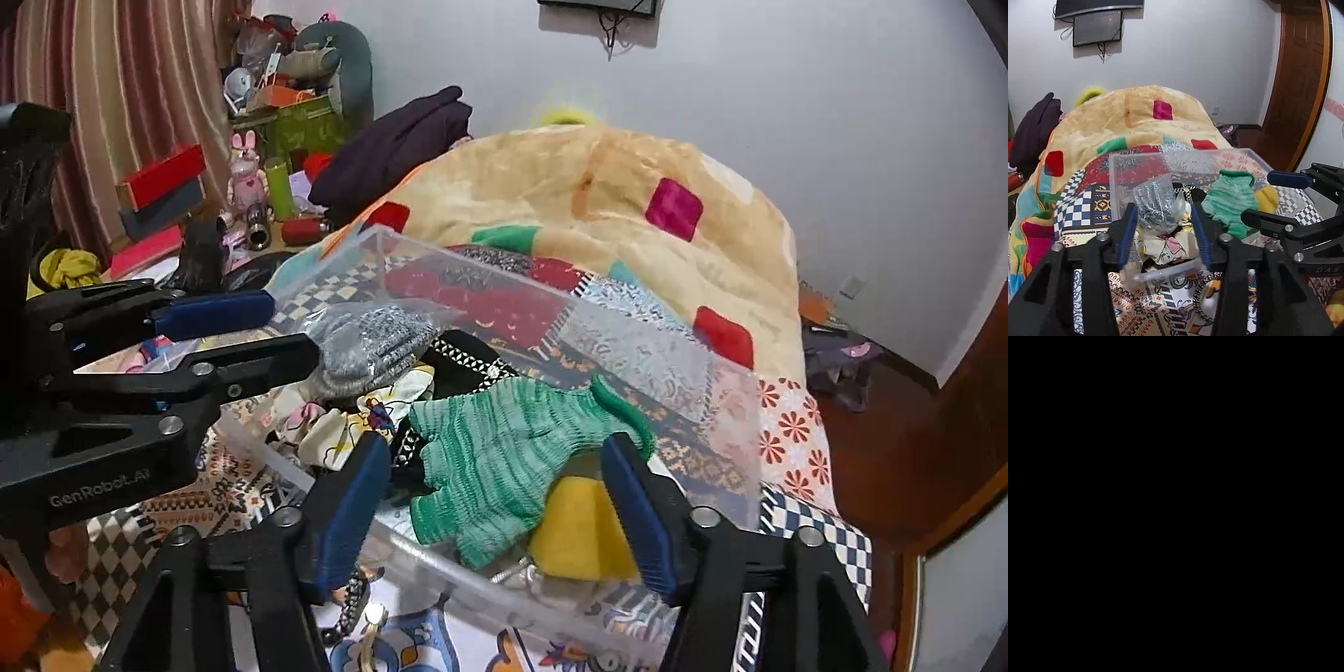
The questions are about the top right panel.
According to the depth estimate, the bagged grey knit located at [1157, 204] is 157 mm from the camera.
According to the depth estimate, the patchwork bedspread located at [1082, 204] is 214 mm from the camera.
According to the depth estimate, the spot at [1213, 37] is 1133 mm from the camera.
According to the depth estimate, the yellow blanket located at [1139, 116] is 576 mm from the camera.
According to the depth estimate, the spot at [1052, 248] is 56 mm from the camera.
